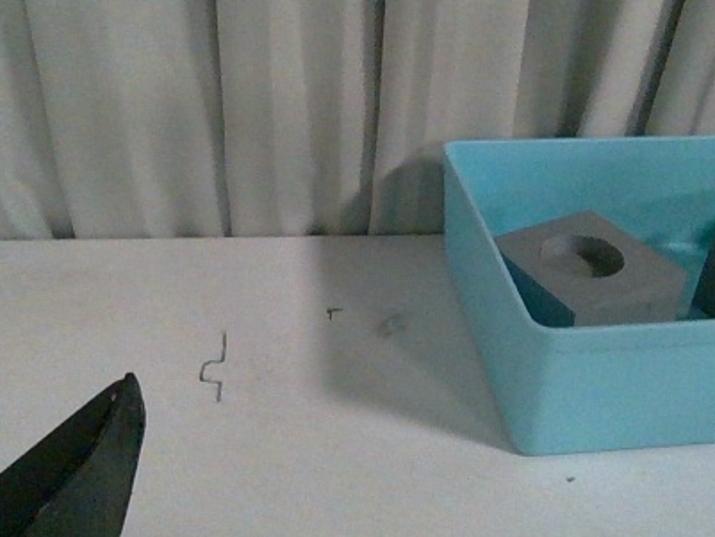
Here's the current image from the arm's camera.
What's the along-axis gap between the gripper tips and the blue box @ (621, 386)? about 214 mm
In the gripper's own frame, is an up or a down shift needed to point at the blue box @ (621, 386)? down
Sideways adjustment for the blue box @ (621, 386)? 137 mm right
